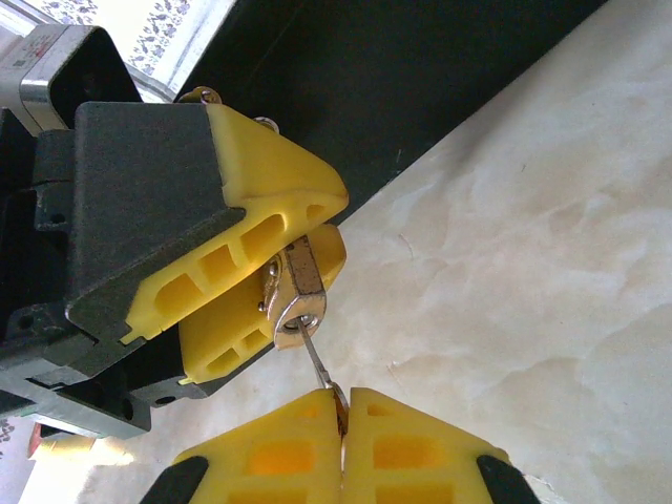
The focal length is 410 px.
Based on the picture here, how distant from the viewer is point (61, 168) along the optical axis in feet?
0.330

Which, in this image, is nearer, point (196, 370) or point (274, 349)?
point (196, 370)

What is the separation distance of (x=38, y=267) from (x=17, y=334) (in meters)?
0.021

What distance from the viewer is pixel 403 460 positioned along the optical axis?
0.240 ft

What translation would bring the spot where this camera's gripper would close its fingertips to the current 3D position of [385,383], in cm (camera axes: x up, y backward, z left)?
(-0.6, -4.2, -1.6)

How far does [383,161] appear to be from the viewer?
165mm

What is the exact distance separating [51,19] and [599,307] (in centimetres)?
88.1

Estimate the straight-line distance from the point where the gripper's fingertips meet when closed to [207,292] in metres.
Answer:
0.042

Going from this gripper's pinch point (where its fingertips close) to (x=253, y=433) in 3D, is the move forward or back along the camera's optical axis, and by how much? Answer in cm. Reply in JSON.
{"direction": "back", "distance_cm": 2.2}

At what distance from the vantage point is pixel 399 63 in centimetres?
13.2

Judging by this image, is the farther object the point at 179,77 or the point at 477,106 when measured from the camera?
the point at 179,77

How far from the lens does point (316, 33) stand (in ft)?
0.394

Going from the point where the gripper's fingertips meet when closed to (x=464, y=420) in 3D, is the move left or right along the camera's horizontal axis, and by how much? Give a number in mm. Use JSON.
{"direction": "right", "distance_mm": 33}

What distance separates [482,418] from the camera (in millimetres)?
106

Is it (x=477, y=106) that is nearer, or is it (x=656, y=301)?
(x=656, y=301)

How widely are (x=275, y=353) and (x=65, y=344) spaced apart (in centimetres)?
11.8

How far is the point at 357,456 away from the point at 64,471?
1.594 feet

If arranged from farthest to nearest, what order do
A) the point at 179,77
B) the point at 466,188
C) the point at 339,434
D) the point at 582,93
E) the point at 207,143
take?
the point at 179,77, the point at 466,188, the point at 582,93, the point at 207,143, the point at 339,434

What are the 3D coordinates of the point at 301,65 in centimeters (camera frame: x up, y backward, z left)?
(5.9, -12.8, 1.1)

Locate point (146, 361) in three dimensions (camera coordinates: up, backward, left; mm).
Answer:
(-31, -119, 55)

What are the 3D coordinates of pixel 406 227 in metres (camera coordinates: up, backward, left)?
(0.011, -0.155, -0.026)

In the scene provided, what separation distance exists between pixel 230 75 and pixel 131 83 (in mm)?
62

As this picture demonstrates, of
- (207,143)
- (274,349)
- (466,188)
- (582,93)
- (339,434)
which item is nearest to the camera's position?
(339,434)

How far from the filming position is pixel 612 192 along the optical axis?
101mm

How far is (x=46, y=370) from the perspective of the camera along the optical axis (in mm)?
83

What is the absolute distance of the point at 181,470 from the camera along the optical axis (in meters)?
0.060

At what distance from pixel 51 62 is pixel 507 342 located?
16.1 centimetres
